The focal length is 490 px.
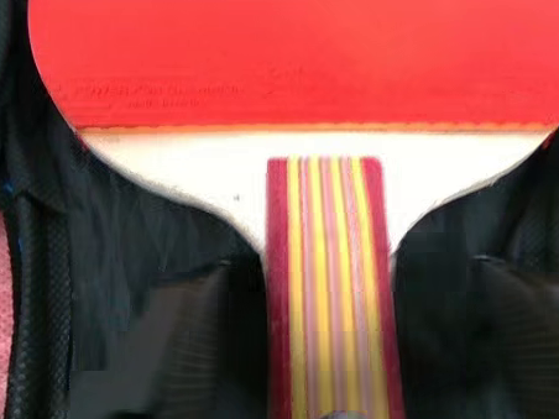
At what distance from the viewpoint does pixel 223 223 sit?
12.1 centimetres

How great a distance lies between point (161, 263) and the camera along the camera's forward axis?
0.375 ft

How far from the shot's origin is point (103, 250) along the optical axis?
0.397ft

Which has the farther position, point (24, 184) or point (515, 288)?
point (24, 184)

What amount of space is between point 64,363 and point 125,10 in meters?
0.08

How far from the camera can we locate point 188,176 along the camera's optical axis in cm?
11.0

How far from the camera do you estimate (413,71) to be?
11.8cm

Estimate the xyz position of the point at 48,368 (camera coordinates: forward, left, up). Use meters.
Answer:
(0.108, 0.051, -0.036)

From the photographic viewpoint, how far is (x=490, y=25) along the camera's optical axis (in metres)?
0.12

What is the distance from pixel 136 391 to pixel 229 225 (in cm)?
5.9

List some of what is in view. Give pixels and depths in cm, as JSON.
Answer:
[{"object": "table tennis paddle", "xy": [314, 27], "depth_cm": 12.2}]

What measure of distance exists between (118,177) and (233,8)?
51 millimetres

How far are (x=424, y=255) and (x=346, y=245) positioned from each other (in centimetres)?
2.6

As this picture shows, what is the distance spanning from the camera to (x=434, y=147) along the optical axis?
112 millimetres

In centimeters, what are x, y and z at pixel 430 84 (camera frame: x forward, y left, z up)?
(11.7, -3.6, 3.0)

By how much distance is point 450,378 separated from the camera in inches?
4.02
